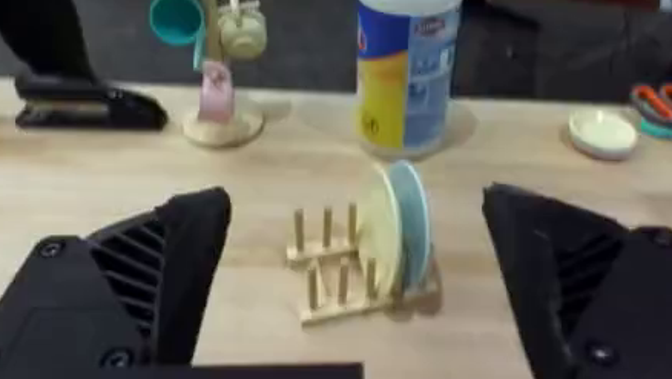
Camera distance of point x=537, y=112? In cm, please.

Point x=537, y=112 sits about 73.5 cm away.

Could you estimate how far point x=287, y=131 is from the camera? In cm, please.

It's about 70.9 cm away.

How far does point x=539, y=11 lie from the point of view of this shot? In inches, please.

The camera is 114.7 in from point x=539, y=11.

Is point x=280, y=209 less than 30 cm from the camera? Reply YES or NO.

NO

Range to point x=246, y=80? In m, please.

2.443 m from the camera.

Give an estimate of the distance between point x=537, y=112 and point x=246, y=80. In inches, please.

Somewhere around 73.6 in.

